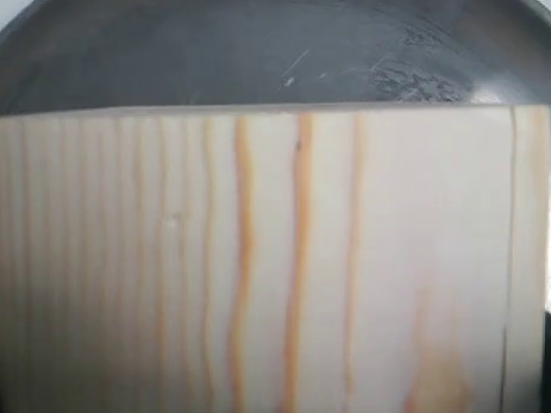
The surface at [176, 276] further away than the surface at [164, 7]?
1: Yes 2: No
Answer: 2
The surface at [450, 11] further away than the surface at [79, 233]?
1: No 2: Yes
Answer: 2
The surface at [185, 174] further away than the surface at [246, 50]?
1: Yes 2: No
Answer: 2
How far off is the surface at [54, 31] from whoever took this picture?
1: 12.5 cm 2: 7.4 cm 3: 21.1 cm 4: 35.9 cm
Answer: 3
